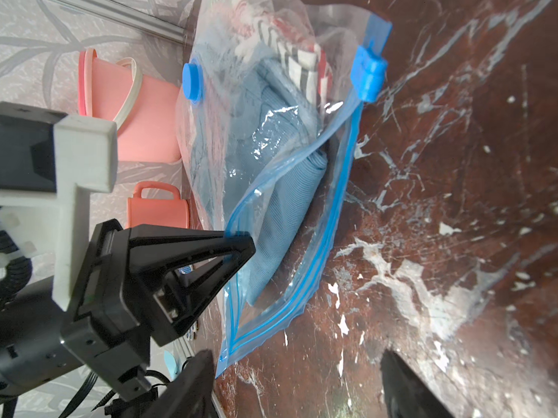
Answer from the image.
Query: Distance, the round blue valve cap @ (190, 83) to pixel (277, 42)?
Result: 16.0 cm
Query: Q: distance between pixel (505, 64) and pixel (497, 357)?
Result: 11.2 cm
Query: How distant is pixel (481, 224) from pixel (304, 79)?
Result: 11.5 cm
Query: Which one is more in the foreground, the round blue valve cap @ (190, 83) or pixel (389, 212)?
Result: Pixel (389, 212)
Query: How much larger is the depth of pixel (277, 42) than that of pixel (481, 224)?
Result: 5.7 cm
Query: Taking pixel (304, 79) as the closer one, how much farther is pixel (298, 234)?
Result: 7.0 cm
